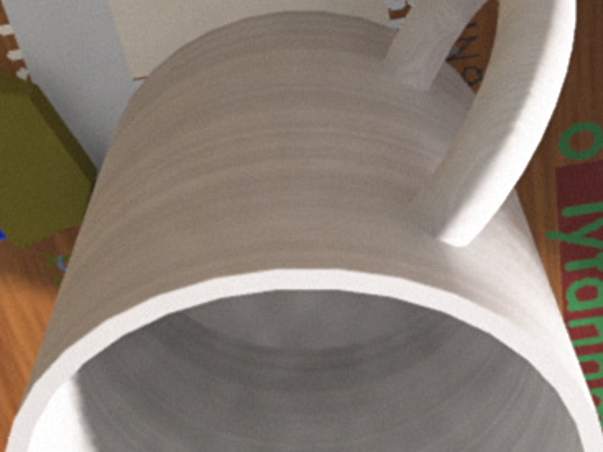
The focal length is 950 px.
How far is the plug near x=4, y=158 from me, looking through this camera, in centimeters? 19.6
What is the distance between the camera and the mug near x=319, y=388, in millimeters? 222
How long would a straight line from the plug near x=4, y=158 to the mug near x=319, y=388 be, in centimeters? 8.7
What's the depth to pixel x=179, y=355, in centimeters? 21.5
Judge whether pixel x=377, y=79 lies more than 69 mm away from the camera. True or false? true
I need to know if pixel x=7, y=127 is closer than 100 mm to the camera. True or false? false
